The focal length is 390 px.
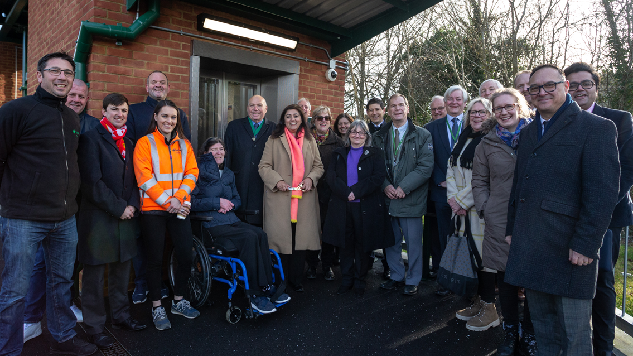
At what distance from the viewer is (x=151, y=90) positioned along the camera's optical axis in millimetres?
3787

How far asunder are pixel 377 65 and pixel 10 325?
16.1 meters

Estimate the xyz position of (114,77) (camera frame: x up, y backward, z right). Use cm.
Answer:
(100, -392, -203)

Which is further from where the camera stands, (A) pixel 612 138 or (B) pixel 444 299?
(B) pixel 444 299

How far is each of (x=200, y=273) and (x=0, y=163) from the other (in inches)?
71.8

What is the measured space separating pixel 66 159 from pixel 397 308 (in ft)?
10.3

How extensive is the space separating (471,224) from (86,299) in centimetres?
324

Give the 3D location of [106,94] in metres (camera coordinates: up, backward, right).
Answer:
(0.84, -3.89, -2.09)

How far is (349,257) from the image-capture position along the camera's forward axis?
4.24 metres

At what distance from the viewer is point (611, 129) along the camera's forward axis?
2131 mm

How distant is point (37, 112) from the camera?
260 cm

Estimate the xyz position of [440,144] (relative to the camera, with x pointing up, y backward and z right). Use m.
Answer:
(0.37, -4.40, 1.39)

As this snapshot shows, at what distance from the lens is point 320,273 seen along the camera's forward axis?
4879 mm

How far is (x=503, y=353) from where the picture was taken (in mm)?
2959

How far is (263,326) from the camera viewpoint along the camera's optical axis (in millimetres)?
3447

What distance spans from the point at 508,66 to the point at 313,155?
889cm

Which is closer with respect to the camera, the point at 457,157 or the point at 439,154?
the point at 457,157

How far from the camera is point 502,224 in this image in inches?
118

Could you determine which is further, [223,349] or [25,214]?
[223,349]

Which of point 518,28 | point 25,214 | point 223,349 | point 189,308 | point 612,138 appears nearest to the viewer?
point 612,138

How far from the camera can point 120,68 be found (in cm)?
396

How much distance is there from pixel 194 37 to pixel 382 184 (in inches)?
106

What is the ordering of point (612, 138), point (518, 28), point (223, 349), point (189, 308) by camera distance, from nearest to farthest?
point (612, 138), point (223, 349), point (189, 308), point (518, 28)
